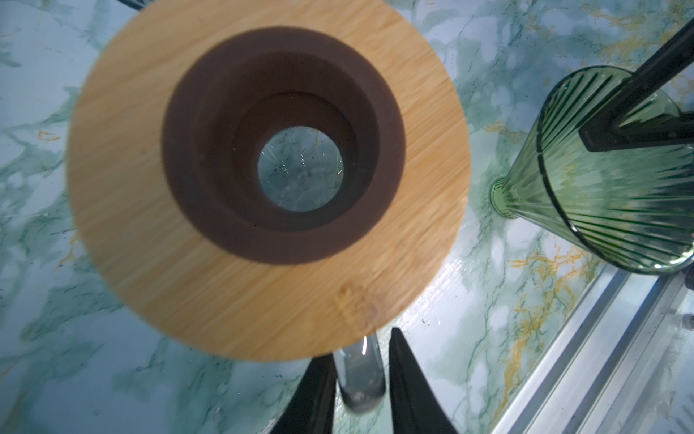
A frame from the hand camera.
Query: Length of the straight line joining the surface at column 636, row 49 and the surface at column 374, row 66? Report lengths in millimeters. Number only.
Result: 338
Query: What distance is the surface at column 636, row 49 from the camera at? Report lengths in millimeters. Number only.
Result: 241
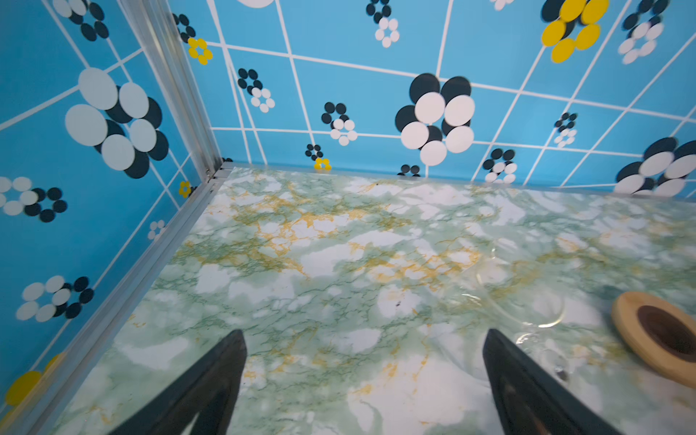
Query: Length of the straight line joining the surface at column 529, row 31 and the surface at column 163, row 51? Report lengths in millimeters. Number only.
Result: 582
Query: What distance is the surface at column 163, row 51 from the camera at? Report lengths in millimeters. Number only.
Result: 388
